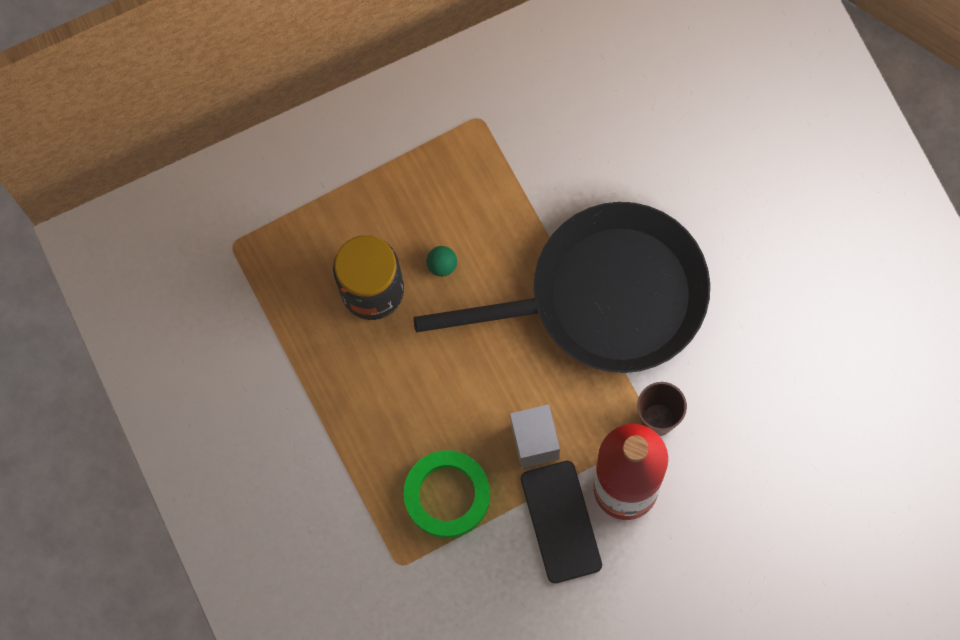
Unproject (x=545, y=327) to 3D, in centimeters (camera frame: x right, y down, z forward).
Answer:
(8.9, 1.0, 306.6)

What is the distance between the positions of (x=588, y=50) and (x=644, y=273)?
33.5cm

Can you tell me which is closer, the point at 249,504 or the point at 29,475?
the point at 249,504

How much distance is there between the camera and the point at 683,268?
3122 millimetres

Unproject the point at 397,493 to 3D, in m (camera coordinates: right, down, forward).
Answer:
(-0.112, 0.235, 3.064)

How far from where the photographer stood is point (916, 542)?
3.03 metres

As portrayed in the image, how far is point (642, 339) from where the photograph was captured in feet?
10.17

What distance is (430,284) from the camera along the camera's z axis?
3.13 metres

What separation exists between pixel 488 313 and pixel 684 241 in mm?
289

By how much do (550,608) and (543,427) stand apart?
245 millimetres

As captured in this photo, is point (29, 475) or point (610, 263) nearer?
point (610, 263)

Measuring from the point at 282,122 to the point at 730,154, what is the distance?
630mm

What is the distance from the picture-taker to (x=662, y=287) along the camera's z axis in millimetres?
3117

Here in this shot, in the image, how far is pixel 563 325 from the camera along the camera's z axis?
10.197ft

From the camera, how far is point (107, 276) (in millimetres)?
3145

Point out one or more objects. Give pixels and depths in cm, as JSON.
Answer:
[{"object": "bottle", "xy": [630, 471], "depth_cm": 279.1}, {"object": "pan", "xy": [610, 289], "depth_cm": 311.8}]

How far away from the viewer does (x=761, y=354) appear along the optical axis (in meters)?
3.10
